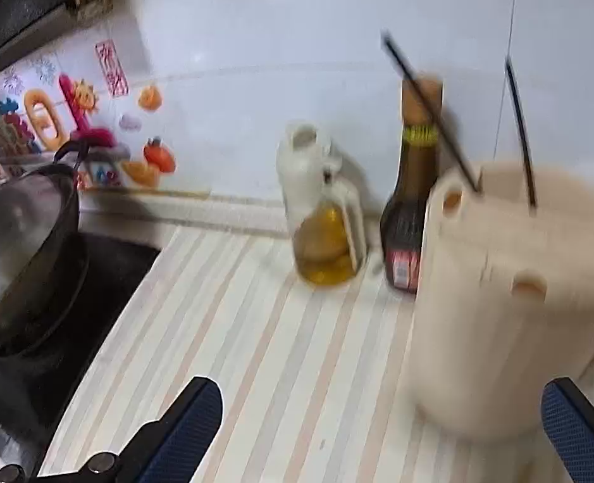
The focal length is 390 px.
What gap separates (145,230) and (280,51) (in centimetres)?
39.3

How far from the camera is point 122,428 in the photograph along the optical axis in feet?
1.26

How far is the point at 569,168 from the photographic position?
12.15 inches

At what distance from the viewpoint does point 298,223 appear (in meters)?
0.40

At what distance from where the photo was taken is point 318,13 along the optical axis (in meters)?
0.31

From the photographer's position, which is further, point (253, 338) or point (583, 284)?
point (253, 338)

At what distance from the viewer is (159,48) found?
0.40 metres

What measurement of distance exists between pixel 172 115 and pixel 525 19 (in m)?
0.42

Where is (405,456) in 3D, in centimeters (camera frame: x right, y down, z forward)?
(9.3, 19.9, 30.8)

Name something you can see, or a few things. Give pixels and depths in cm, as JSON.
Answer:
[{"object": "striped counter", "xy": [262, 344], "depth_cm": 42.9}, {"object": "oil bottle", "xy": [324, 243], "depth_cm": 41.6}, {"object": "white jug", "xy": [304, 166], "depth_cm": 35.2}, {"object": "dark sauce bottle", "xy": [407, 209], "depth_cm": 35.2}, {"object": "beige utensil holder", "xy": [523, 292], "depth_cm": 18.0}]

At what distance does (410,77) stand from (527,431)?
340mm

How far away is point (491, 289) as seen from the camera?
18.5 cm

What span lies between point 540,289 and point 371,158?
26.4 centimetres

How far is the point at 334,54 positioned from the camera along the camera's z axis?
1.111 ft

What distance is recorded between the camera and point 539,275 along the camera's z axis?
0.18 m

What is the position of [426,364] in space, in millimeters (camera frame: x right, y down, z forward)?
(99, 97, 280)

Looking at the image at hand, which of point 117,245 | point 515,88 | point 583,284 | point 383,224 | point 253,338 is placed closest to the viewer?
point 583,284

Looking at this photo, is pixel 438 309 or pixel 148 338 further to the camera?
pixel 148 338
